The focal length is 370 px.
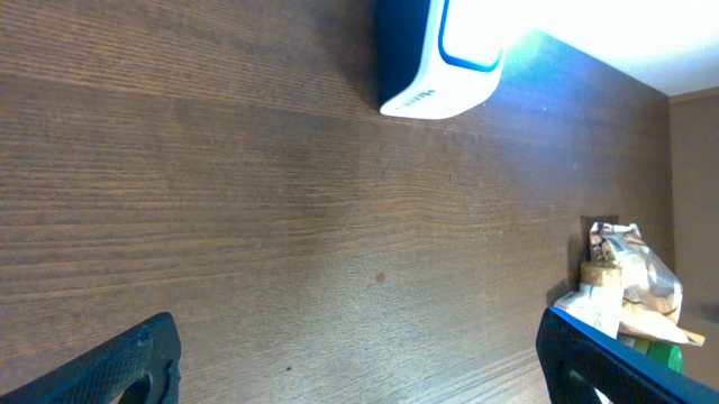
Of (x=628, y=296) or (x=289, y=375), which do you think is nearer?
(x=289, y=375)

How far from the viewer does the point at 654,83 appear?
0.72 meters

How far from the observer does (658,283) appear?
498 mm

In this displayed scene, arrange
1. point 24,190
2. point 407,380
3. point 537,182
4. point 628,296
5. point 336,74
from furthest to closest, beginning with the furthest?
1. point 628,296
2. point 537,182
3. point 407,380
4. point 336,74
5. point 24,190

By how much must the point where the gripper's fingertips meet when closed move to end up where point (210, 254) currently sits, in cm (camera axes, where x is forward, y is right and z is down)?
(12.1, -8.8, -0.3)

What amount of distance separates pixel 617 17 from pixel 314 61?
426 millimetres

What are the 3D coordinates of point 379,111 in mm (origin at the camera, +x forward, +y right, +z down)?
(299, 15, -74)

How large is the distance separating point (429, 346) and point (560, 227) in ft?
0.88

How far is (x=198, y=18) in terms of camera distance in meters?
0.22

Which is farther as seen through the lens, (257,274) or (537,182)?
(537,182)

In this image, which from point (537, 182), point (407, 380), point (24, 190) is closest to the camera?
point (24, 190)

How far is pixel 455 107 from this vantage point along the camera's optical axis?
306 millimetres

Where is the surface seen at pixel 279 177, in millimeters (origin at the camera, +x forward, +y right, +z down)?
(244, -55, -17)

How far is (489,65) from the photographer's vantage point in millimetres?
278

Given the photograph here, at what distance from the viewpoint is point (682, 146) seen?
0.79 m

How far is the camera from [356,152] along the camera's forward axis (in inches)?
11.15

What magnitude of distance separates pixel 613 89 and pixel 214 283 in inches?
27.27

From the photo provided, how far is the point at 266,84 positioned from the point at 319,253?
121 millimetres

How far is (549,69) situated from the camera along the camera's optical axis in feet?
1.57

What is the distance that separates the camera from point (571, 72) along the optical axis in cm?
51.6

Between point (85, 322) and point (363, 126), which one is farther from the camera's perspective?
point (363, 126)

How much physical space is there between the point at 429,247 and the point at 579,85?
39.0 centimetres

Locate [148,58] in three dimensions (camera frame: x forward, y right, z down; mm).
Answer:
(200, -117, -80)

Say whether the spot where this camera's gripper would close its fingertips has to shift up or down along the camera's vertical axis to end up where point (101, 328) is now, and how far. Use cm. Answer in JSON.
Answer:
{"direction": "down", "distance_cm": 3.0}

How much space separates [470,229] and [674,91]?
74.3 centimetres

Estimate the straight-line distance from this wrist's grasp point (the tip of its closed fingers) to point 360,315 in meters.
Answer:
0.19

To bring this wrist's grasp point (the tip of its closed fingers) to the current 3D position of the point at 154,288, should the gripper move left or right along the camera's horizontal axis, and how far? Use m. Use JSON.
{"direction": "left", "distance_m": 0.112}
